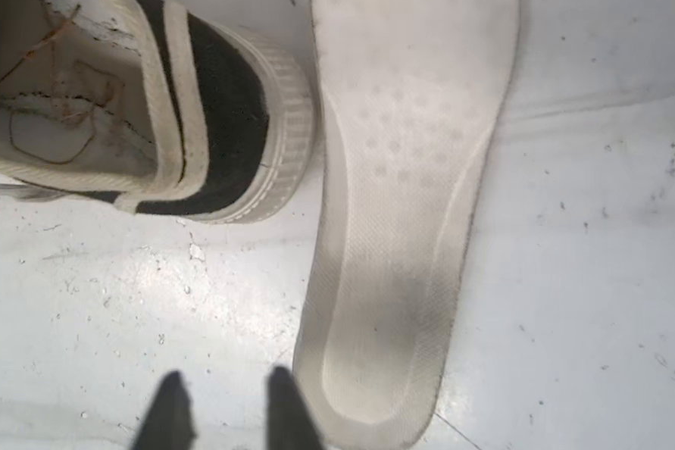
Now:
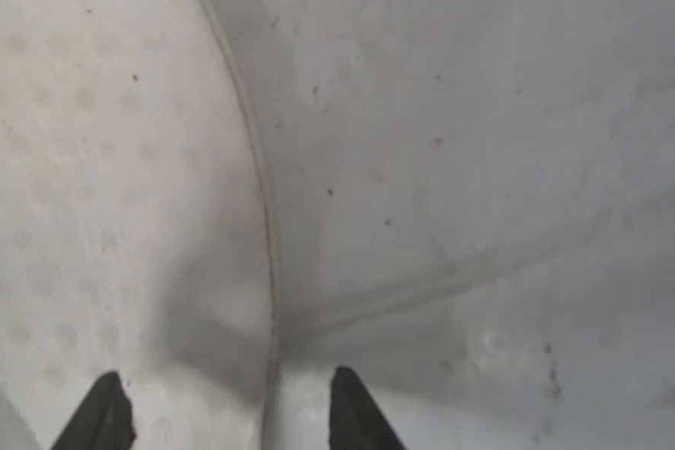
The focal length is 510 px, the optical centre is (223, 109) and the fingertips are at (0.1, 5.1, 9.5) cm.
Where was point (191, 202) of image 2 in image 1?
[471, 25]
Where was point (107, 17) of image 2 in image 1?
out of view
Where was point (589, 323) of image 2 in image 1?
out of view
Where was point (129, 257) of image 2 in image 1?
[423, 54]
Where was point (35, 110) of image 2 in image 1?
out of view
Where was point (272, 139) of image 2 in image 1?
[536, 3]
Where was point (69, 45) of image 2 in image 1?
out of view
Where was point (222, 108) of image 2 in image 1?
out of view
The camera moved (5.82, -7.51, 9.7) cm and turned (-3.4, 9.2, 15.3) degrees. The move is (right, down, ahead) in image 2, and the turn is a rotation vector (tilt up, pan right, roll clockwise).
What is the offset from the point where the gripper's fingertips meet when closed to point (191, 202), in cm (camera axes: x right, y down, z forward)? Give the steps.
Same point in image 1: (471, 25)
Lens distortion: small
Without the rotation = (471, 25) rotated by (3.4, -9.2, -15.3) degrees = (347, -50)
Shift in y = -50 - 202 = -252 px
Pixels from centre = -50 - 109 = -159 px
Depth = (focal length * move down - pixels from centre * move ahead) / shift = (510 * (-7.51) - (-159) * 9.7) / (-252) = (-3830.1 - (-1542.3)) / (-252) = -2287.8 / (-252) = 9.1 cm
Right of the camera ≈ -0.6 cm
Down from the camera ≈ 1.5 cm
From the fingertips = (right, down, depth) - fingertips = (-0.6, 1.5, 9.1) - (0.1, 5.1, 9.5) = (-0.7, -3.6, -0.4) cm
Between the fingers? no
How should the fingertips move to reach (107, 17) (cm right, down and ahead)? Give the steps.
Same point in image 1: out of view, so can't triangulate
Depth by eye ≈ 9.2 cm
Right of the camera = (x - centre x) * depth / focal length = (107 - 223) * 9.2 / 510 = -2.1 cm
Down from the camera = (y - centre y) * depth / focal length = (17 - 109) * 9.2 / 510 = -1.7 cm
From the fingertips = (right, down, depth) - fingertips = (-2.1, -1.7, 9.2) - (0.1, 5.1, 9.5) = (-2.2, -6.8, -0.3) cm
Between the fingers? no
